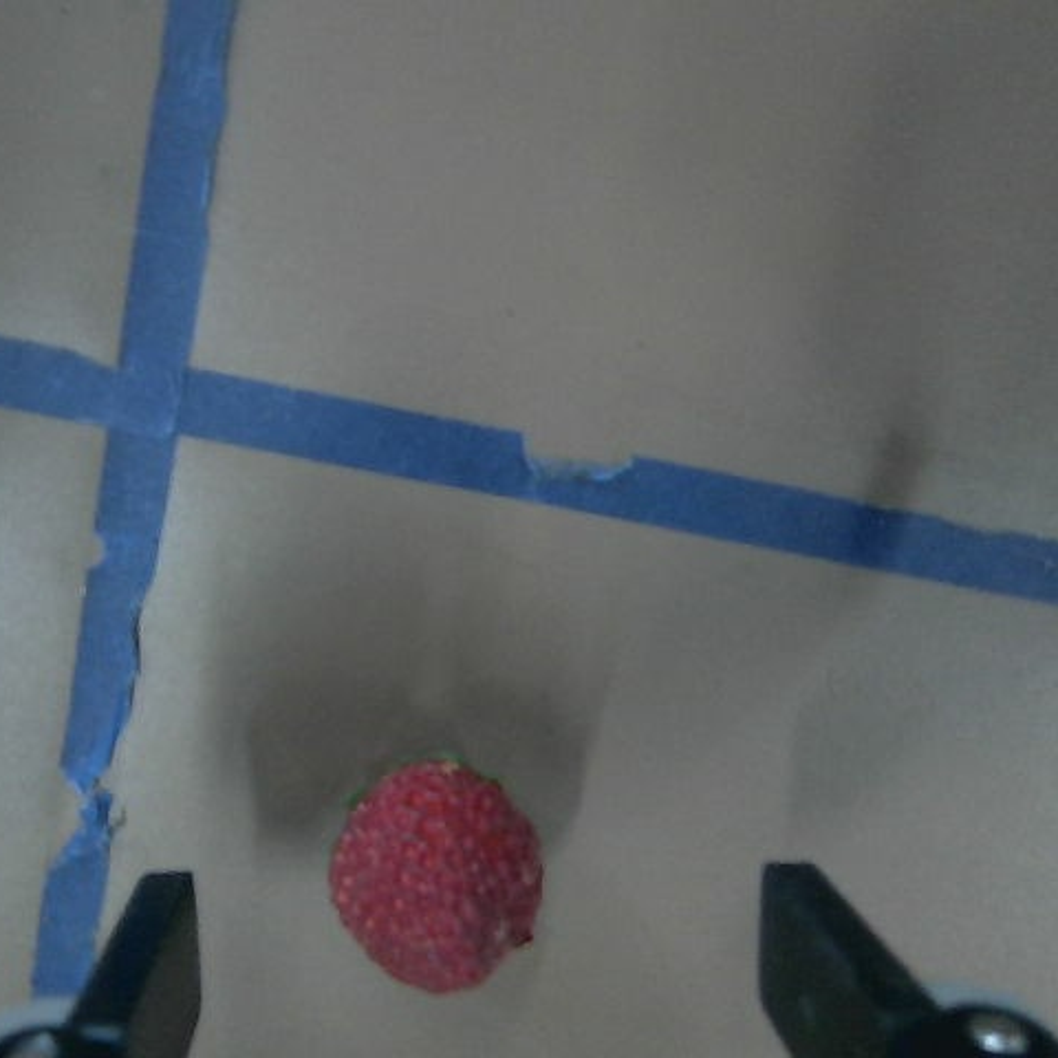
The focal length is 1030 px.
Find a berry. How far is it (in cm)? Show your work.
Location: (433, 871)
Edges: (368, 793), (504, 953)
Size in pixels = sqrt((504 - 368)^2 + (953 - 793)^2) = 210 px
True size ≈ 2.8 cm
Depth = focal length * true size / size in pixels = 1030 * 2.8 / 210 = 13.7 cm
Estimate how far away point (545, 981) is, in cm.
17.3
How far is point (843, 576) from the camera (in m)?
0.154
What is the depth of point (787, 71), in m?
0.135
